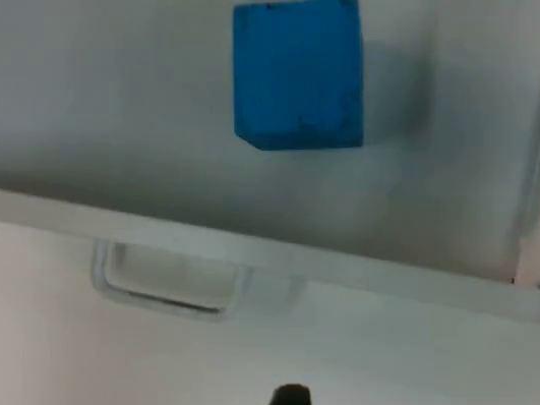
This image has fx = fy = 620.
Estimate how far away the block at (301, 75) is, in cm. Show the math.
Actual size ≈ 5.0 cm
Edge pixels: (233, 75), (362, 75)
Size in pixels = 362 - 233 = 129 px
Distance = focal length * actual size / size in pixels = 620 * 5.0 / 129 = 24.0 cm
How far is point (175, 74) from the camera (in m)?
0.303
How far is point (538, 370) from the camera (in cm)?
28.1
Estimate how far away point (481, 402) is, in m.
0.281
